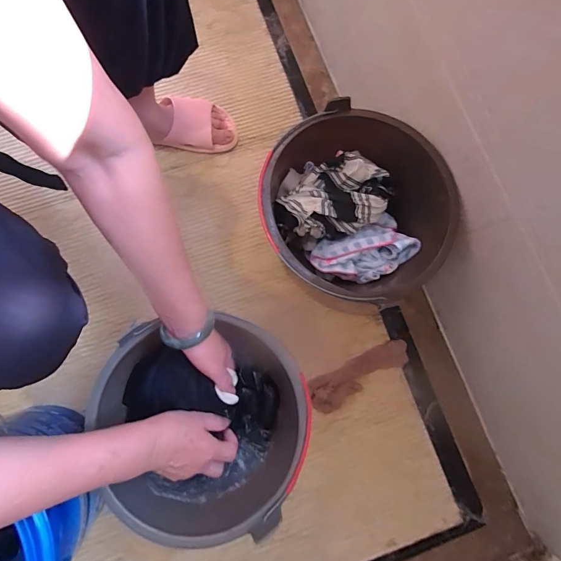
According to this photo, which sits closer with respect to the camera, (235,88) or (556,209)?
(556,209)

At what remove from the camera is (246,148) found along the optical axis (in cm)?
63.8

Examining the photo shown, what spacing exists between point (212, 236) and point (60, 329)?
356 mm

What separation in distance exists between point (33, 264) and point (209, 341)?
0.20 m

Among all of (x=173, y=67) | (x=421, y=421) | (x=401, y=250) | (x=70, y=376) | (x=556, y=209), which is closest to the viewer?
(x=556, y=209)

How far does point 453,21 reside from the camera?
436 mm

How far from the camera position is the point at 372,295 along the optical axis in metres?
0.48

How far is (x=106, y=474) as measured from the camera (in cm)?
35.9

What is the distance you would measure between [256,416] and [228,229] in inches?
12.09

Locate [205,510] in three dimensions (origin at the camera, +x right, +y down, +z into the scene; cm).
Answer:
(-10.0, 28.8, 47.8)

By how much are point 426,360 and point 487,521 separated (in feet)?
0.82

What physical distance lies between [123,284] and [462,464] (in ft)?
2.06

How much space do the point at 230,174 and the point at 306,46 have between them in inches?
12.25

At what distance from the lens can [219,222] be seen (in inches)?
24.63

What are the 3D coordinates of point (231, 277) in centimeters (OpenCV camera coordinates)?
(-8.9, -0.9, 62.1)

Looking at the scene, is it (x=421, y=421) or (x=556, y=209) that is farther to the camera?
(x=421, y=421)

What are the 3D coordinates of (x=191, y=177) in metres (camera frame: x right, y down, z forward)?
(-0.167, -0.193, 0.623)

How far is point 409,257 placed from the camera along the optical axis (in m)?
0.54

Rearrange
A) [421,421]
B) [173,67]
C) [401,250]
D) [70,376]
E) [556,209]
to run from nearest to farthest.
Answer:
[556,209] → [173,67] → [401,250] → [70,376] → [421,421]

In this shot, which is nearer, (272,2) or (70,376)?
(70,376)

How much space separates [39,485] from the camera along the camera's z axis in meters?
0.31

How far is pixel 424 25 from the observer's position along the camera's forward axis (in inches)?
19.02

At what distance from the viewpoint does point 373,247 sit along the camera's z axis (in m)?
0.52
